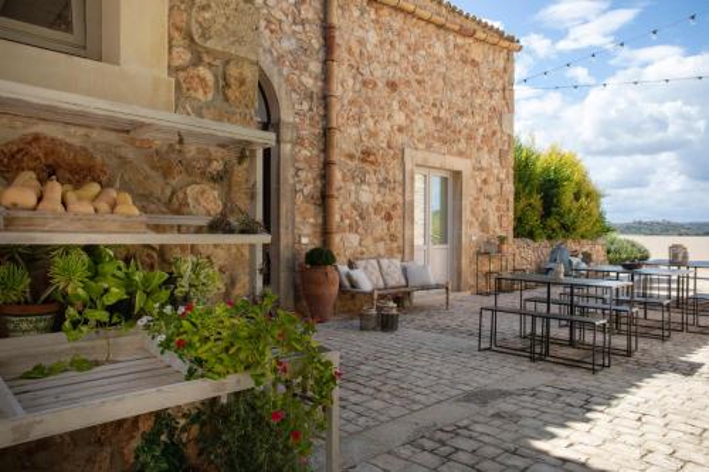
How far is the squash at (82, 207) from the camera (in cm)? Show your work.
Edges: (66, 206), (94, 207)
Actual size ≈ 9.9 cm
Size in the image = √((94 − 66)² + (207 − 206)²) = 28 px
Focal length ≈ 540 px
Distance from the camera = focal length × actual size ÷ size in the image = 540 × 9.9 ÷ 28 = 190.9 cm
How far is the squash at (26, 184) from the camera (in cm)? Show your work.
Edges: (8, 187), (41, 187)
Actual size ≈ 11.5 cm
Size in the image = 41 − 8 = 33 px
Distance from the camera = focal length × actual size ÷ size in the image = 540 × 11.5 ÷ 33 = 188.2 cm
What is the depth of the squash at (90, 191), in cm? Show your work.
Edges: (75, 191), (100, 191)
Actual size ≈ 9.3 cm
Size in the image = 100 − 75 = 25 px
Distance from the camera = focal length × actual size ÷ size in the image = 540 × 9.3 ÷ 25 = 200.9 cm
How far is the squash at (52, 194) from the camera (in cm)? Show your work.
Edges: (54, 176), (54, 212)
Actual size ≈ 12.5 cm
Size in the image = 212 − 176 = 36 px
Distance from the camera = focal length × actual size ÷ size in the image = 540 × 12.5 ÷ 36 = 187.5 cm
